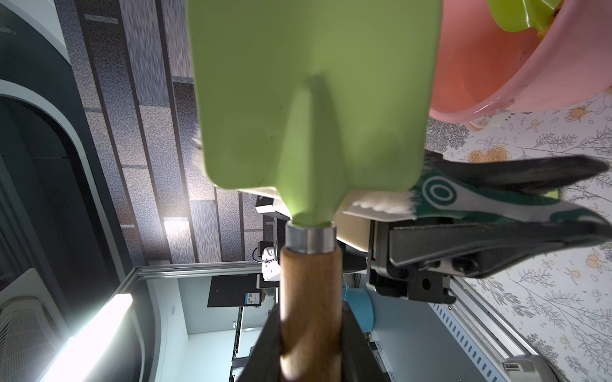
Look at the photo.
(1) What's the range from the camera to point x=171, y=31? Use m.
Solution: Maybe 0.548 m.
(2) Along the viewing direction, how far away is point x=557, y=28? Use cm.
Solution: Point x=557, y=28 sits about 19.2 cm away.
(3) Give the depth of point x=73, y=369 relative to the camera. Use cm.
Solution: Estimated at 50.3 cm.
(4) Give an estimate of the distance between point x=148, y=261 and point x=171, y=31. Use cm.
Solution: 71.3 cm or so.
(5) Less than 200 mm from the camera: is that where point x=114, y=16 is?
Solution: No
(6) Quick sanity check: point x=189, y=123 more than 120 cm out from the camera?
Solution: No
